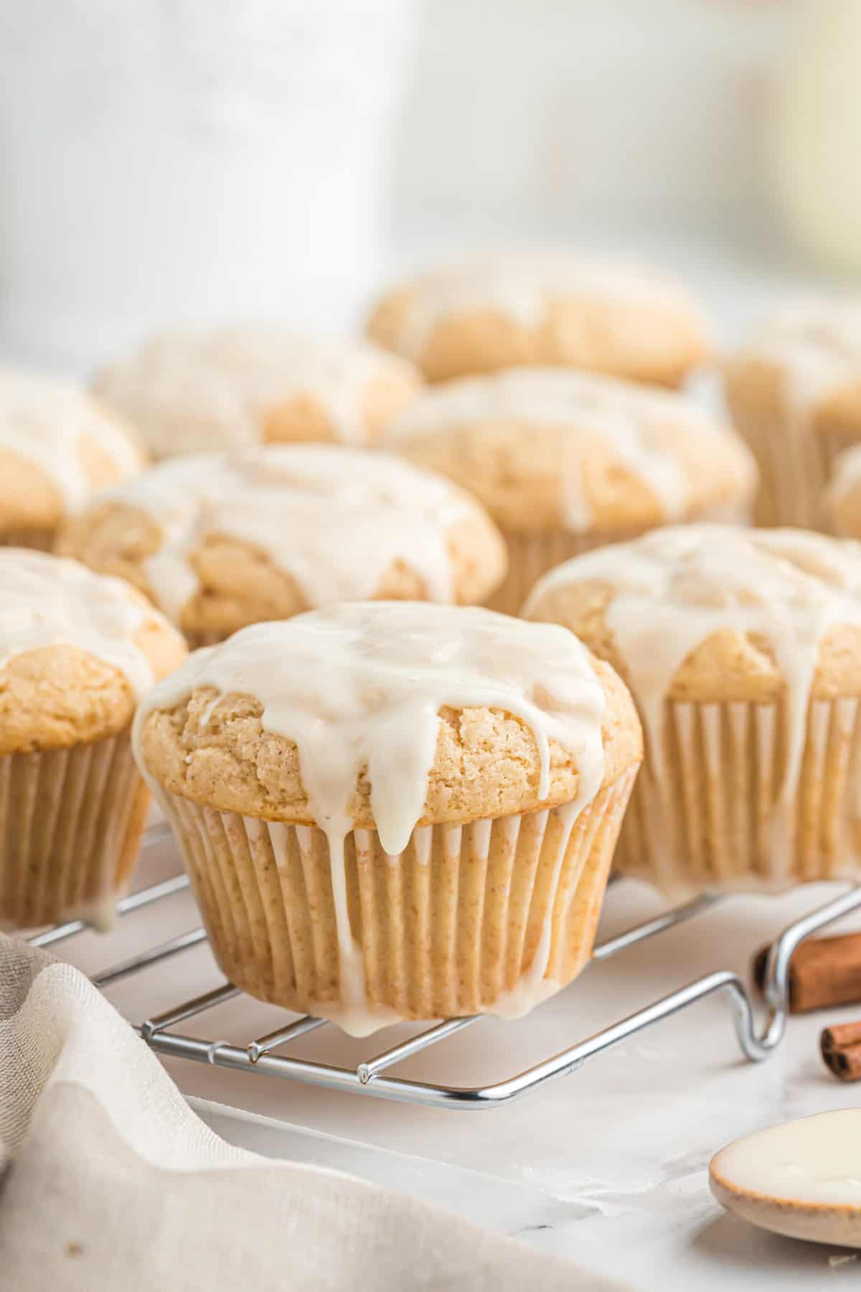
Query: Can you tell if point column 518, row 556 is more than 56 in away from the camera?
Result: Nope.
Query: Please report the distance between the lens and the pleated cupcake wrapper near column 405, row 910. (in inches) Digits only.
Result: 16.0
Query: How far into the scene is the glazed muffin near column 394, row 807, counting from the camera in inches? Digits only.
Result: 15.2
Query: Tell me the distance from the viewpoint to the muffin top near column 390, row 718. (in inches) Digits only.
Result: 15.3
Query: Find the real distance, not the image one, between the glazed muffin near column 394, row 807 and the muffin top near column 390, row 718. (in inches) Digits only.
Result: 0.5
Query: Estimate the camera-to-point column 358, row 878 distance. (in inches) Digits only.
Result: 15.8
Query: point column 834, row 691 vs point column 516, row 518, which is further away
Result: point column 516, row 518
